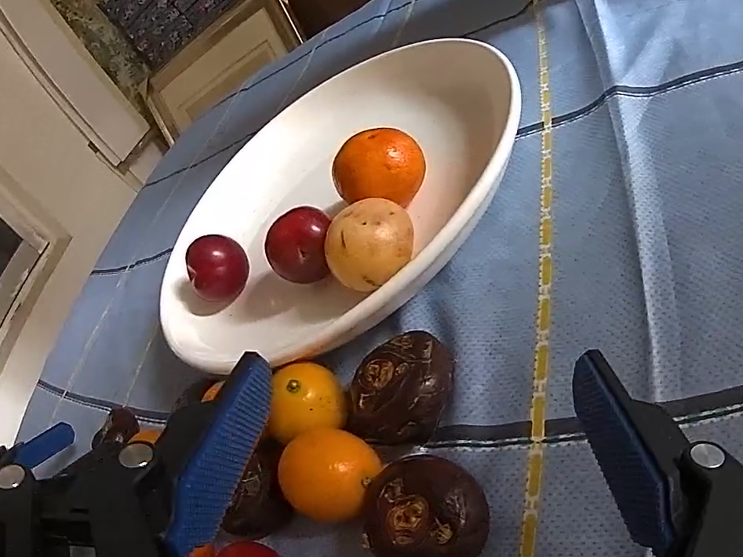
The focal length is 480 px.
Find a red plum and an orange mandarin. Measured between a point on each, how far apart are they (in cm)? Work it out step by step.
Red plum: at (298, 245), depth ≈ 23.1 cm
Orange mandarin: at (379, 166), depth ≈ 23.1 cm
Gap in the image plane ≈ 5.5 cm
Depth gap = 23.1 − 23.1 = 0.0 cm
Total distance = √(gap in the image plane² + depth gap²) = √(5.5² + 0.0²) = 5.5 cm
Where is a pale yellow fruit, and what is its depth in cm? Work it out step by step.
Pixel: (369, 243)
Opposite edges: (333, 277), (403, 207)
Size in the image = √((403 − 333)² + (277 − 207)²) = 99 px
Real size ≈ 4.3 cm
Depth = focal length × real size / size in the image = 480 × 4.3 / 99 = 20.8 cm
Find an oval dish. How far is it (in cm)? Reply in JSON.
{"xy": [469, 200], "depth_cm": 18.5}
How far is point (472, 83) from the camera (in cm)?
28.6
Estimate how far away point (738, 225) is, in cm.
15.3
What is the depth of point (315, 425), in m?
0.17
